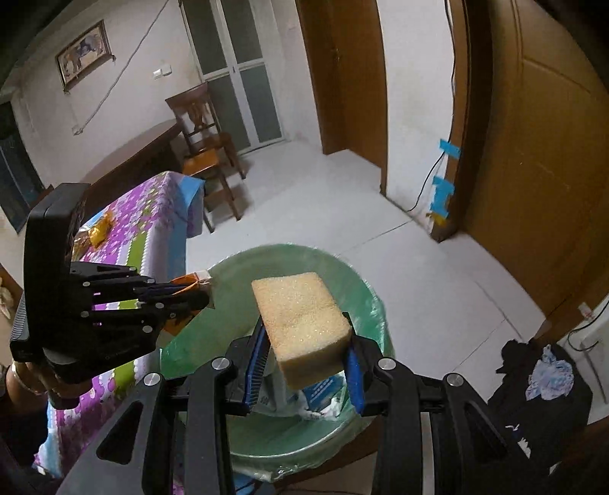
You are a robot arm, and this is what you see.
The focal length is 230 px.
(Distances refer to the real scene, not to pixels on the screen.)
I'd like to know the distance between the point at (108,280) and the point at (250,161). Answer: 234.8 cm.
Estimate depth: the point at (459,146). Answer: 75.3 cm.
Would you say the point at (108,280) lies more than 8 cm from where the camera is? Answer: Yep.
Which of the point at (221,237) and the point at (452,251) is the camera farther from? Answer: The point at (221,237).
